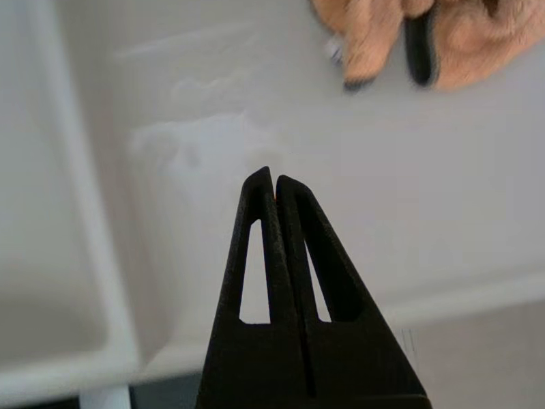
Input: What's the distance to point column 23, row 291 from the camera position? Reply in plain English.
Output: 33.9 centimetres.
Input: What's the distance to point column 122, row 160 from the camera position? Reply in plain English.
Output: 30.6 centimetres.
Input: What's the distance to point column 271, row 57 from the camera position? Reply in plain English.
Output: 30.0 centimetres.
